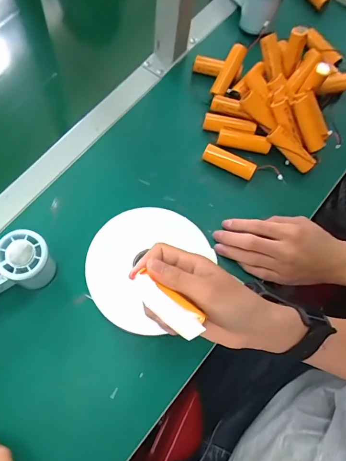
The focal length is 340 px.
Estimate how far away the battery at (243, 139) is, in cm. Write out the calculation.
Endpoints: (217, 135), (270, 149)
True size ≈ 7.5 cm
Size in the image = √((270 − 217)² + (149 − 135)²) = 55 px
Depth = focal length × true size / size in the image = 340 × 7.5 / 55 = 46.4 cm
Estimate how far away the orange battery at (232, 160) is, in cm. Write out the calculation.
Endpoints: (204, 150), (254, 173)
True size ≈ 7.6 cm
Size in the image = √((254 − 204)² + (173 − 150)²) = 55 px
Depth = focal length × true size / size in the image = 340 × 7.6 / 55 = 47.0 cm
